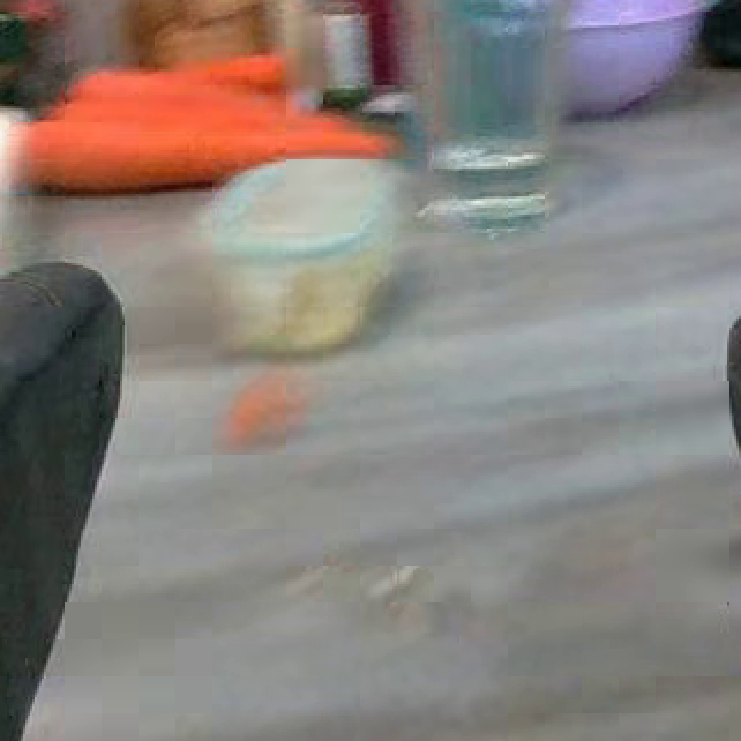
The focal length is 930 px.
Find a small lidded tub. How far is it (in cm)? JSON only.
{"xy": [296, 252], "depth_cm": 30.4}
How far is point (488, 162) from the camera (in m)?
0.410
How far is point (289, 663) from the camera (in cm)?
20.3
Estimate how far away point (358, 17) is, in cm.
60.1
